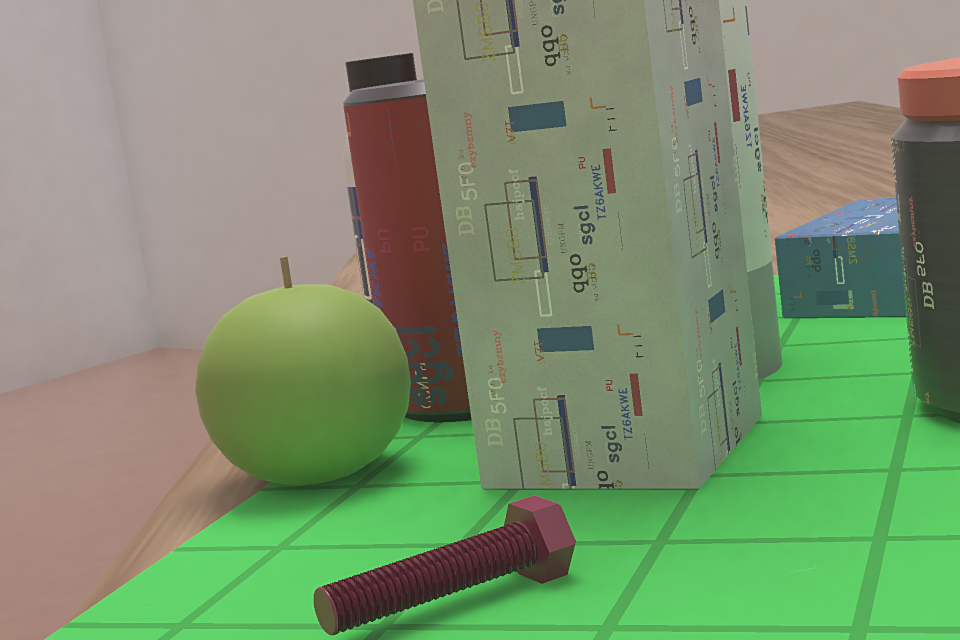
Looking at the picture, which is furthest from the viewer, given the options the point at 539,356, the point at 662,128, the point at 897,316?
the point at 897,316

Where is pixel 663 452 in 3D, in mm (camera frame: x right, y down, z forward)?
(52, 38, 427)

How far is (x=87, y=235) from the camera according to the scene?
4457 millimetres

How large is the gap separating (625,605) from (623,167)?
0.415 ft

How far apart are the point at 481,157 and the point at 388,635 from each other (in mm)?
146

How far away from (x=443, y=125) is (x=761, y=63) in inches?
108.29

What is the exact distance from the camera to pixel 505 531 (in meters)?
0.368

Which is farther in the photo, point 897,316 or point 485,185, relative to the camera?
point 897,316

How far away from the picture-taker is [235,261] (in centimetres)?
431.9

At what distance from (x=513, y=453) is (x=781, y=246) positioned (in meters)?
0.233

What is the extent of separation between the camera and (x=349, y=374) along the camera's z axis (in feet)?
1.506

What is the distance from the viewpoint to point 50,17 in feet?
14.272

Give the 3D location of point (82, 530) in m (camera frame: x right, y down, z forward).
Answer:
(-0.740, 0.392, 2.788)

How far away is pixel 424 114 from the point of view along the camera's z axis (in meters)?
0.518

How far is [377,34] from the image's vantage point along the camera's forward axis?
3.757 meters

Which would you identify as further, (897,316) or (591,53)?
(897,316)

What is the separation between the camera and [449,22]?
42.5cm

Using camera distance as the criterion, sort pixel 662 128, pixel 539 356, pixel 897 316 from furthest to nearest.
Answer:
pixel 897 316 → pixel 539 356 → pixel 662 128

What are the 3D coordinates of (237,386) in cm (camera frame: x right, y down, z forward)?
(-7.4, 2.0, 45.8)

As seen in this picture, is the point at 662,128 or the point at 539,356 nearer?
the point at 662,128

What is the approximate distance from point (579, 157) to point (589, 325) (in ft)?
0.158

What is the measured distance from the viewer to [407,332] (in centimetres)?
53.9

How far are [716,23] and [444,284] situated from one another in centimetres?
13.4
